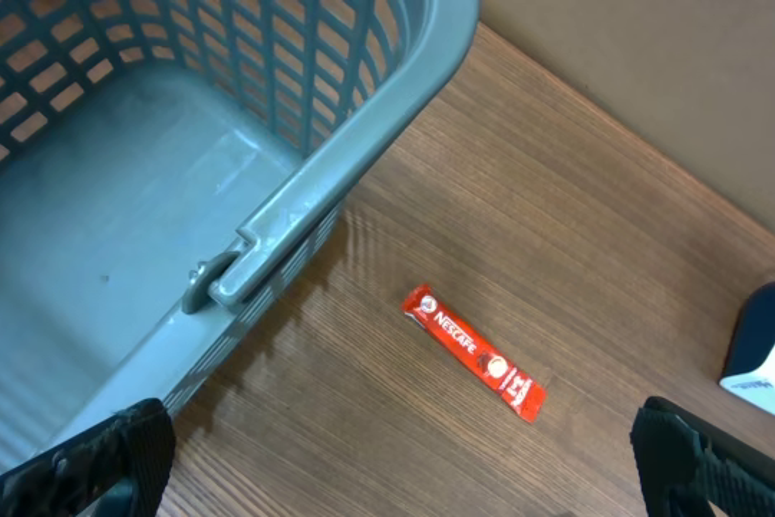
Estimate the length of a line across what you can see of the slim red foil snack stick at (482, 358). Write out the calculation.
True size ≈ 15.6 cm
Edges: (411, 295), (539, 408)
Apparent size = √((539 − 411)² + (408 − 295)²) = 171 px
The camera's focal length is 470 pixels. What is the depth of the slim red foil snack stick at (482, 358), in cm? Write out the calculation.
Depth = focal length × true size / apparent size = 470 × 15.6 / 171 = 42.9 cm
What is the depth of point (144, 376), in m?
0.128
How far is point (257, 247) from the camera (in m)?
0.130
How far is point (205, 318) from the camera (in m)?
0.134
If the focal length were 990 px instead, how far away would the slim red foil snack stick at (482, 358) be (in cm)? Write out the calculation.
Depth = focal length × true size / apparent size = 990 × 15.6 / 171 = 90.3 cm
